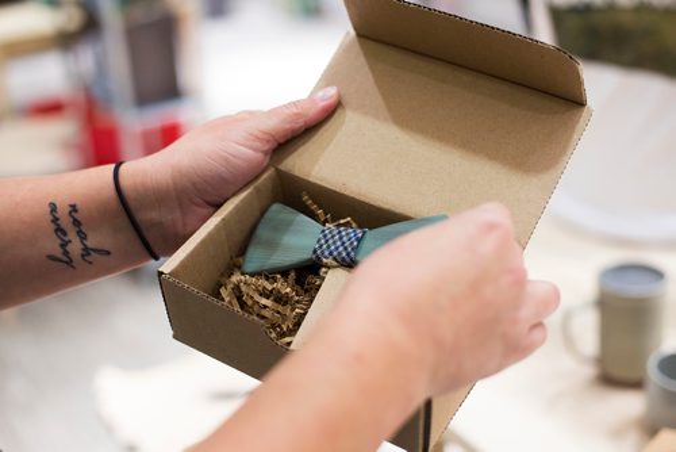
Give me the longest visible dimension of the teal fabric bow tie @ (x=315, y=241).
a: 2.0 inches
b: 4.4 inches
c: 0.9 inches

b: 4.4 inches

What's the white ceramic mug @ (x=625, y=321)'s width?
a: 0.7 inches
b: 2.0 inches
c: 3.4 inches
d: 1.2 inches

c: 3.4 inches

Report the longest visible dimension of the cardboard box flap @ (x=436, y=137).
a: 9.4 inches
b: 4.1 inches
c: 2.7 inches
d: 6.2 inches

d: 6.2 inches

